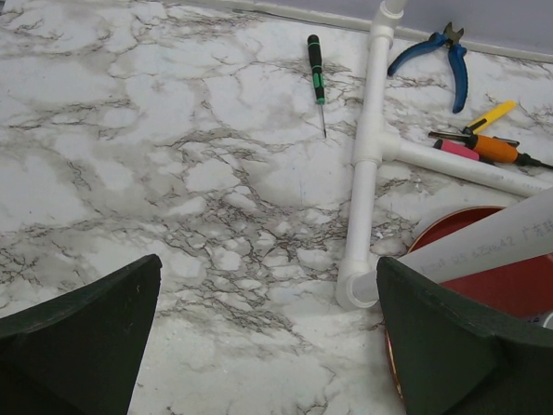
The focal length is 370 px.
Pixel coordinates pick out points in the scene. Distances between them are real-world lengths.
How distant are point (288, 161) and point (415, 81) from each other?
9.14 inches

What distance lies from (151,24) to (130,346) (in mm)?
469

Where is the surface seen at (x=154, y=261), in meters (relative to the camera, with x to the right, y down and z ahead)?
(-0.048, 0.022, 0.145)

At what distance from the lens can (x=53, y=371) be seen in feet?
0.264

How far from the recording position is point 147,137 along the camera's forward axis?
0.417 meters

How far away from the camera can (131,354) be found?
120mm

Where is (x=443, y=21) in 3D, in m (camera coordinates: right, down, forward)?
(0.249, -0.276, 0.540)

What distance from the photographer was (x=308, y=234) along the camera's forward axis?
403 mm

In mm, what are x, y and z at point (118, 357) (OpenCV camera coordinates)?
(-49, 46, 111)

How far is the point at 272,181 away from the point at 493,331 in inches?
14.02

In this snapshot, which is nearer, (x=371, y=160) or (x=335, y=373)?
(x=335, y=373)

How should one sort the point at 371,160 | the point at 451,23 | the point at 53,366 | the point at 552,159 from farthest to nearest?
1. the point at 451,23
2. the point at 552,159
3. the point at 371,160
4. the point at 53,366

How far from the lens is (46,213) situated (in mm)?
369

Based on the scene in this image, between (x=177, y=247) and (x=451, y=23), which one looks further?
(x=451, y=23)

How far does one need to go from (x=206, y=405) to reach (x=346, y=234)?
223mm

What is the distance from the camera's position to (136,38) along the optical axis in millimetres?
465

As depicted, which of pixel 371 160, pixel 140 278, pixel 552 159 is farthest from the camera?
pixel 552 159

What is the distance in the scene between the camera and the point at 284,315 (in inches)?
14.45

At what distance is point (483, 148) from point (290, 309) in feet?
1.046

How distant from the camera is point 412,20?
1.771 ft

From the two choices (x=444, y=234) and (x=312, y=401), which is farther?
(x=444, y=234)

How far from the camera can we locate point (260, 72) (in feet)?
1.558

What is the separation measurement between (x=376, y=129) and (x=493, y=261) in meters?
0.282
